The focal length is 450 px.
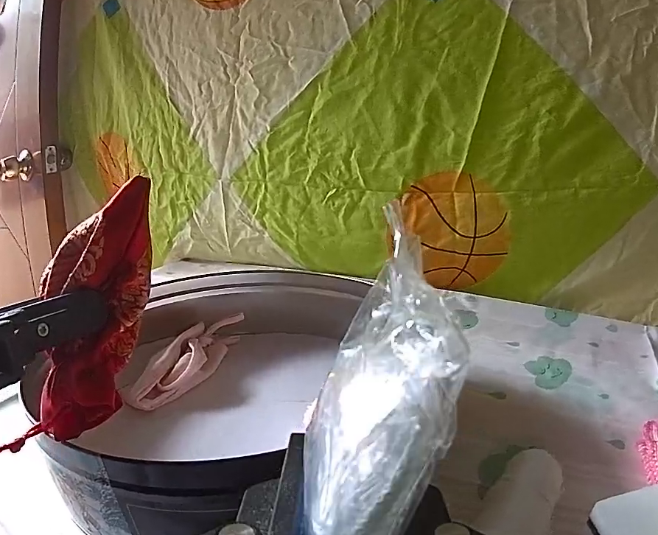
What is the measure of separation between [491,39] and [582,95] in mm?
111

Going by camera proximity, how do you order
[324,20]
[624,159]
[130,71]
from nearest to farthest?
[624,159]
[324,20]
[130,71]

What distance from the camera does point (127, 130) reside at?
2.256ft

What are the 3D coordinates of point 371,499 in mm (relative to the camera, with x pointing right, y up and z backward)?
(7, -38, -68)

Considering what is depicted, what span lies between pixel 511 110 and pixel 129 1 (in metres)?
0.633

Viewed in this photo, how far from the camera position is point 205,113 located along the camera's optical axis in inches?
23.96

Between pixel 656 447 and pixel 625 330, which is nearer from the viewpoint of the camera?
pixel 656 447

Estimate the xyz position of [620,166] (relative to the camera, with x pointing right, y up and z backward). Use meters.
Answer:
(0.300, 0.116, -0.393)

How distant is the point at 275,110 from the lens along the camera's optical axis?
558 mm

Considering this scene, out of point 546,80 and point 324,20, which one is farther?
point 324,20

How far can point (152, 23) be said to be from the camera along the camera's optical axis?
0.615m

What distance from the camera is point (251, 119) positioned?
0.577 metres

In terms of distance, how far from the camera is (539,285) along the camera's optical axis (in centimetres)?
48.6

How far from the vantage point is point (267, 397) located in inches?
12.08

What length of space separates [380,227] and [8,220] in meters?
0.844

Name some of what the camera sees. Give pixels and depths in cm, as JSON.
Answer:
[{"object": "bench", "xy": [591, 368], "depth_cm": 34.6}, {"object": "plastic bag", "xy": [385, 413], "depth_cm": 7.4}, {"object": "tin", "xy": [156, 486], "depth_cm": 14.7}, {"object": "sponge", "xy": [642, 523], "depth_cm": 14.2}]

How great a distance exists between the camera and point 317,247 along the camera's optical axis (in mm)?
592

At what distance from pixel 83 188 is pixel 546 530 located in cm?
91.3
